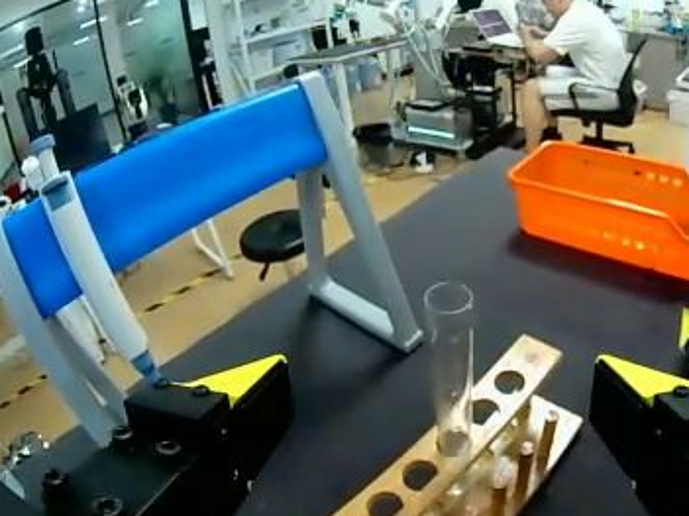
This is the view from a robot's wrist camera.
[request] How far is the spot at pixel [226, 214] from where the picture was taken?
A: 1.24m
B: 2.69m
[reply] B: 2.69m
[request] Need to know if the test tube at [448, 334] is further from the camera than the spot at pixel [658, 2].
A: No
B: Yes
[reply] A: No
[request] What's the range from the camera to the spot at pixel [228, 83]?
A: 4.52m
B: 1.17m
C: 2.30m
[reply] A: 4.52m
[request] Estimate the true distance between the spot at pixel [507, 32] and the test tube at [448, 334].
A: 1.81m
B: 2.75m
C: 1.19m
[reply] B: 2.75m
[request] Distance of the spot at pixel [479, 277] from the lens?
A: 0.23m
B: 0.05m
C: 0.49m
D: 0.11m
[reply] C: 0.49m
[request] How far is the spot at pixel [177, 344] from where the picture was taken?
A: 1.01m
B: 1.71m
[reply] B: 1.71m
